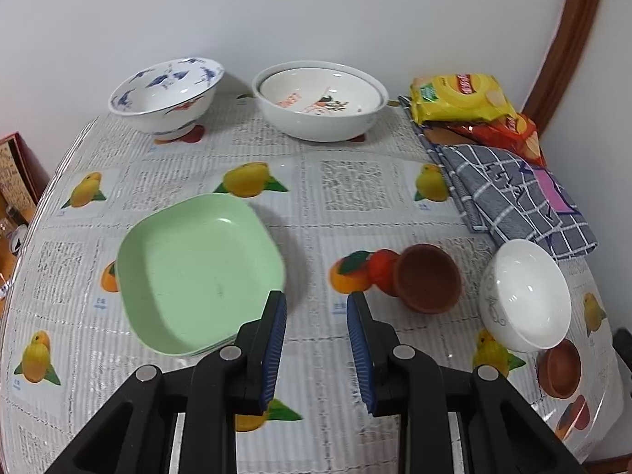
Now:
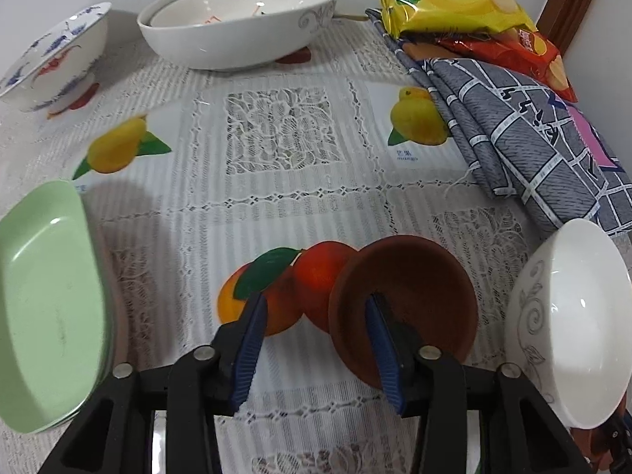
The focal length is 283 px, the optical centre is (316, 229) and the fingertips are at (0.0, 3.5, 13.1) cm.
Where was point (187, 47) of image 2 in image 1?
[290, 122]
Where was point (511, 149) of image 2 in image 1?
[484, 204]
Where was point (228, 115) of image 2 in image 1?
[322, 174]
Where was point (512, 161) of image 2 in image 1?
[484, 210]
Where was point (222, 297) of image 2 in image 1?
[332, 273]
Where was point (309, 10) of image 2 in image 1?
[375, 113]
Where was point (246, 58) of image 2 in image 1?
[332, 137]
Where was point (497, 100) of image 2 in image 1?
[478, 175]
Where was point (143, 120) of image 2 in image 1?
[265, 167]
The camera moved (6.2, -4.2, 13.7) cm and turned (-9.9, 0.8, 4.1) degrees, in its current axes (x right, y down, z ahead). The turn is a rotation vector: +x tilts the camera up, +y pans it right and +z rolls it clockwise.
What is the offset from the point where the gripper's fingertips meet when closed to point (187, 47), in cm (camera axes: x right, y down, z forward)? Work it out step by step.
Match in image 1: (290, 122)
Lens distortion: too large to triangulate
Depth: about 16.9 cm
Right of the camera: about -10.0 cm
Down from the camera: about -14.1 cm
Offset = (right, down, depth) - fingertips = (-10.0, -14.1, 16.9) - (0.0, 3.5, 13.1) = (-10.0, -17.6, 3.8) cm
Would closing now pinch that exact spot? no
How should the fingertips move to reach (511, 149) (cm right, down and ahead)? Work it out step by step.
Match in image 1: (484, 204)
Lens distortion: large, but it has little effect on this depth
With the camera's turn undone = (484, 204) rotated by (9.9, -0.8, -4.1) degrees = (480, 142)
Disparity in x = 480 - 511 = -31 px
Pixels from centre = 480 - 316 = 164 px
Depth = (focal length * move right - pixels from centre * move ahead) / disparity = (283 * 6.2 - 164 * 13.7) / (-31) = (1754.6 - 2246.8) / (-31) = -492.2 / (-31) = 15.9 cm
Right of the camera: about 13.8 cm
Down from the camera: about -5.6 cm
Offset = (right, down, depth) - fingertips = (13.8, -5.6, 15.9) - (0.0, 3.5, 13.1) = (13.8, -9.1, 2.8) cm
Would closing now pinch that exact spot? no
